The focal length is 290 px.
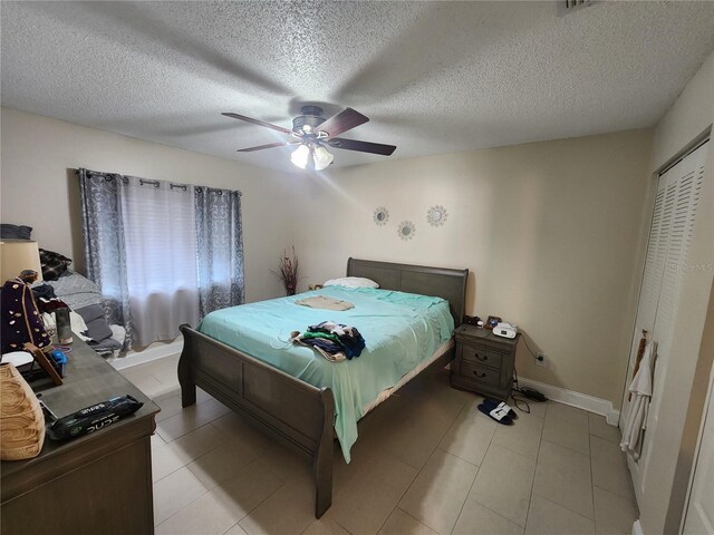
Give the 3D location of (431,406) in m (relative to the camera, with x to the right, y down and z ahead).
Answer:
(0.69, 1.29, 2.74)

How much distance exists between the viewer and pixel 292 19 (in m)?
1.33

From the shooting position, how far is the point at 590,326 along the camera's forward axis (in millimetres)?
2691

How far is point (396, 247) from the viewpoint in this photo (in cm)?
385

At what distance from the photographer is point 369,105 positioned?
2.17 m

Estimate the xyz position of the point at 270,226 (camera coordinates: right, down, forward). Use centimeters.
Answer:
(-137, -65, 465)

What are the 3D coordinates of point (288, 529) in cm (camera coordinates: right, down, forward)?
(-37, 141, 157)

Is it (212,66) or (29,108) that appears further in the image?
(29,108)

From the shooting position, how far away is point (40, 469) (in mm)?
911

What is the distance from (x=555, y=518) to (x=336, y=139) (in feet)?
9.18

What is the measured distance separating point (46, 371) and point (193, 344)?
3.98 feet

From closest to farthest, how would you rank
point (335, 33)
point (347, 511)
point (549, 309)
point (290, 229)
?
1. point (335, 33)
2. point (347, 511)
3. point (549, 309)
4. point (290, 229)

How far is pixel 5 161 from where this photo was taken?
8.07 feet

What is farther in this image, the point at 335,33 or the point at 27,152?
the point at 27,152

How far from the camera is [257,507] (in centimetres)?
169

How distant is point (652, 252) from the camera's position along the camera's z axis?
222 cm

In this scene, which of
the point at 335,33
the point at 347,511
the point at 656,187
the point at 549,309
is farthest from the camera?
the point at 549,309

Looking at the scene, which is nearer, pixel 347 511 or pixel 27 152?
pixel 347 511

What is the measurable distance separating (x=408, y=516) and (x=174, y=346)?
10.8ft

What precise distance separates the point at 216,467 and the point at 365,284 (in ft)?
7.99

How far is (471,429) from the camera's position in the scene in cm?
243

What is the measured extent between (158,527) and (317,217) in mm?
3794

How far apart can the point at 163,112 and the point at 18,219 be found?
1.61 metres
